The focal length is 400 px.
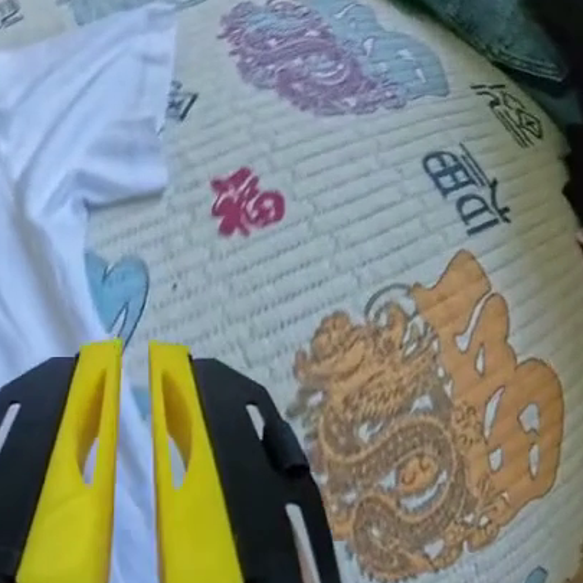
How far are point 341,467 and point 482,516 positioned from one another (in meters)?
0.099

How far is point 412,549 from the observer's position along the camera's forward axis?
0.660 ft

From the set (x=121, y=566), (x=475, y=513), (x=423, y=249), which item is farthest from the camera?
(x=423, y=249)

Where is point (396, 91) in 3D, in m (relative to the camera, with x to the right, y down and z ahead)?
(0.092, -0.157, 0.313)

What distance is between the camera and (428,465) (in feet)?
0.716

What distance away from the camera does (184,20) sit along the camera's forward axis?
1.027 feet

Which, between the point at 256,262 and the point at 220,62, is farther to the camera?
the point at 220,62

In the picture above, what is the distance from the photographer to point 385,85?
0.314 metres

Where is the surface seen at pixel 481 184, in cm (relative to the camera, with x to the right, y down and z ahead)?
(14.4, -7.9, 29.5)

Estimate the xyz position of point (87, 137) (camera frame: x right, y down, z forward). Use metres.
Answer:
(-0.136, -0.115, 0.255)

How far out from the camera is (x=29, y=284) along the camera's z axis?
212 mm

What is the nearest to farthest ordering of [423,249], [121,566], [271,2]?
[121,566]
[423,249]
[271,2]

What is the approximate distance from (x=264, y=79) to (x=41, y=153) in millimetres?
173

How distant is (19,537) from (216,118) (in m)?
0.278

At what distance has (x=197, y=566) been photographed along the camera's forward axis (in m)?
0.055

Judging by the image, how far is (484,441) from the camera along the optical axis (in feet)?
0.753

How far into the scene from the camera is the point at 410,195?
0.276 meters

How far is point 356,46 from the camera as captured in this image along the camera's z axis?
1.074 feet

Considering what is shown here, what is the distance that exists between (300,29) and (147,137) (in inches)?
6.89

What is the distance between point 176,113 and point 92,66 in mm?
93

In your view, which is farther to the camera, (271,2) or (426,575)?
(271,2)

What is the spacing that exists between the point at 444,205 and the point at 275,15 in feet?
0.714
